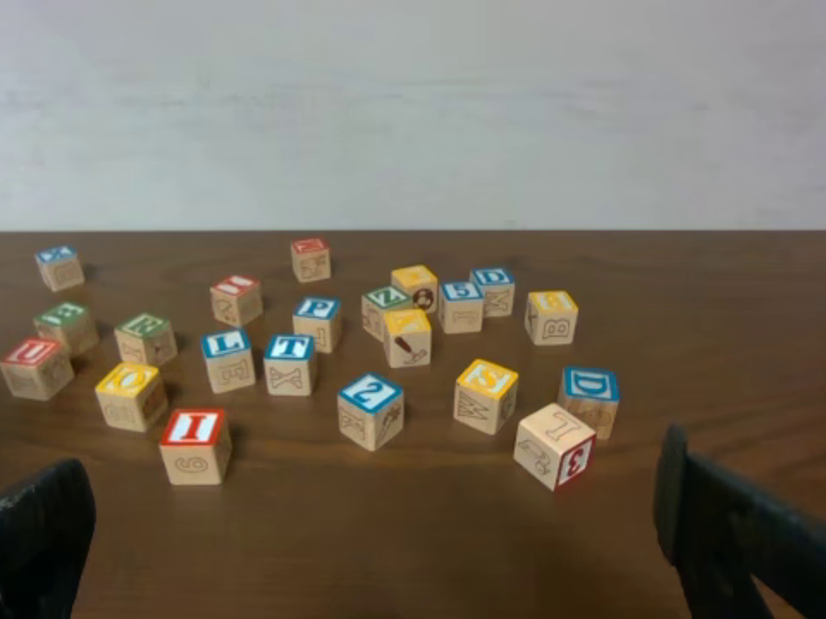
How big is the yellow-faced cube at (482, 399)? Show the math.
Actual size ≈ 4.2 cm
Opposite edges: (472, 427), (497, 365)
Apparent size = √((497 − 472)² + (427 − 365)²) = 67 px
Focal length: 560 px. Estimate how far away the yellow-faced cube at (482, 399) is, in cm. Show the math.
Distance from the camera = focal length × actual size ÷ apparent size = 560 × 4.2 ÷ 67 = 35.1 cm
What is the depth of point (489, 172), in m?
0.590
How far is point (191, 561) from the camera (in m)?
0.276
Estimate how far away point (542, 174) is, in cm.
59.0
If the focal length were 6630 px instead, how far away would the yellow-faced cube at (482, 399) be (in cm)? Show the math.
Distance from the camera = focal length × actual size ÷ apparent size = 6630 × 4.2 ÷ 67 = 415.6 cm
